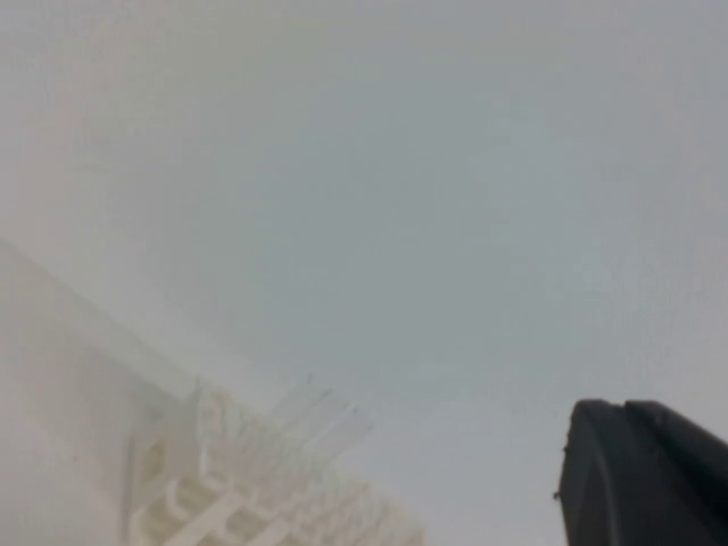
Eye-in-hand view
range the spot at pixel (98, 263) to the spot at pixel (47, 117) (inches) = 3
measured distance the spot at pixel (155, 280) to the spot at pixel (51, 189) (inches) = 3
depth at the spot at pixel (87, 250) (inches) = 15
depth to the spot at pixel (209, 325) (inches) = 16
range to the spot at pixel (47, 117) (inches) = 14
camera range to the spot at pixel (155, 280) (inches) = 15
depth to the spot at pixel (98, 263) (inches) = 15
